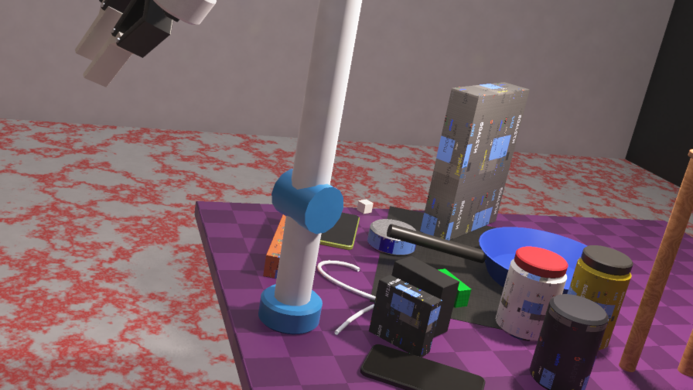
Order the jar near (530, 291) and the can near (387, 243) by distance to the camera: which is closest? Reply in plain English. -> It's the jar.
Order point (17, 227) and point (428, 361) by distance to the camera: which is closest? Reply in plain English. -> It's point (428, 361).
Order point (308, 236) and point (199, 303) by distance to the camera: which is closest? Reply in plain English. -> It's point (308, 236).
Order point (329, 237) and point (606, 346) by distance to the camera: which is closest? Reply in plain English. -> It's point (606, 346).
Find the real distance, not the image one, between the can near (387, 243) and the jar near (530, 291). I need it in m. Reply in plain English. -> 0.29 m or so.
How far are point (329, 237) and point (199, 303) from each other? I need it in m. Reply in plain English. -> I'd say 1.26 m.
